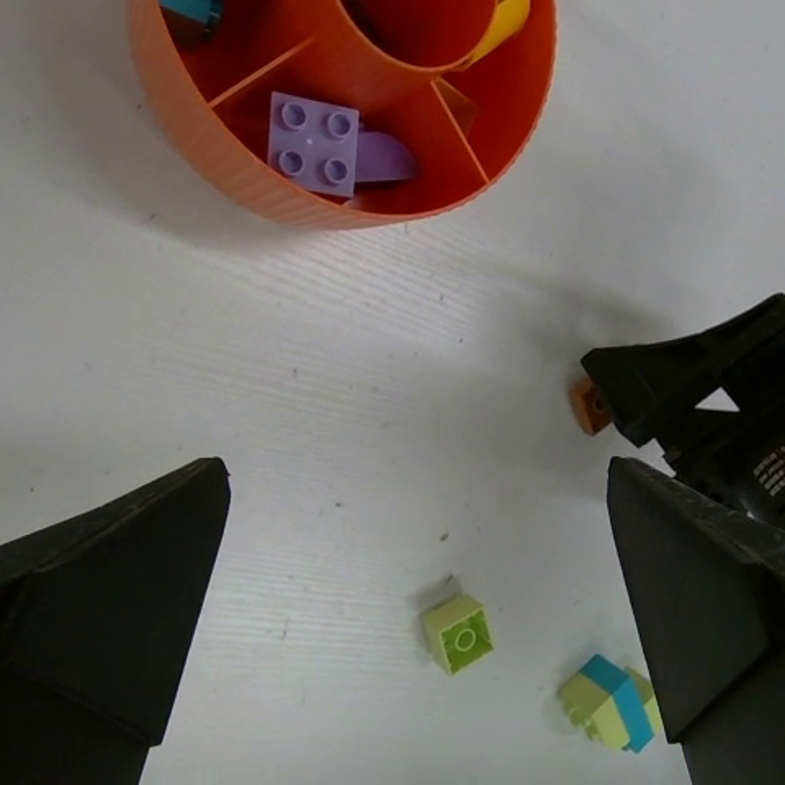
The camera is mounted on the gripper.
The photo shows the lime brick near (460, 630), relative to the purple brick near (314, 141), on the right.
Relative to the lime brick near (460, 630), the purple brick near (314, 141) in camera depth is closer.
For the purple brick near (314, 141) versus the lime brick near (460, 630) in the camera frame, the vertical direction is up.
